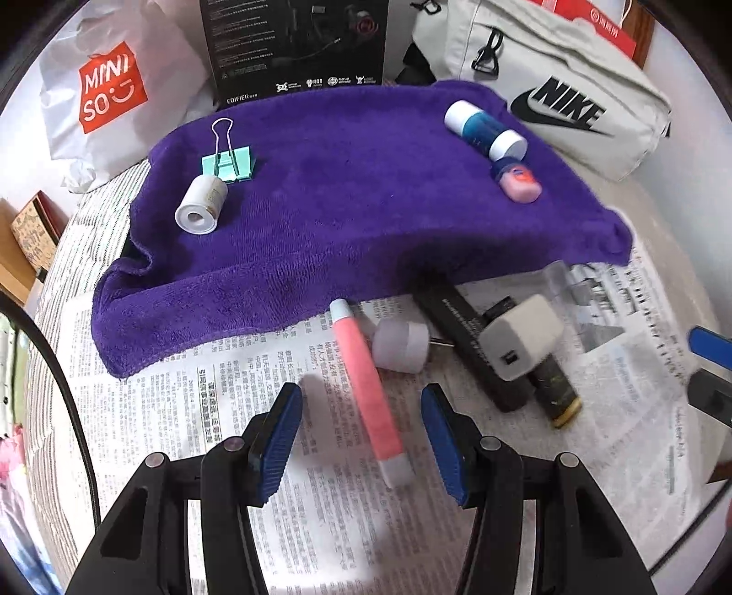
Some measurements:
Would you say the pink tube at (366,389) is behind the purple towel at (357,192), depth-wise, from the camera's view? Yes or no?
no
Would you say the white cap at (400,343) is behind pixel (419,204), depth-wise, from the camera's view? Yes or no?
no
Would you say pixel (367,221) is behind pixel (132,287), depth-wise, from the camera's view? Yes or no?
yes
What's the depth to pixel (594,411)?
117 mm, roughly.
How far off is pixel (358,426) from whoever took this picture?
120 mm.
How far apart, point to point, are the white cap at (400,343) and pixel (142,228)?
Looks like 167 mm.
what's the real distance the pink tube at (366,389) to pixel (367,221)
About 102 mm.
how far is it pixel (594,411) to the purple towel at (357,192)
206 mm
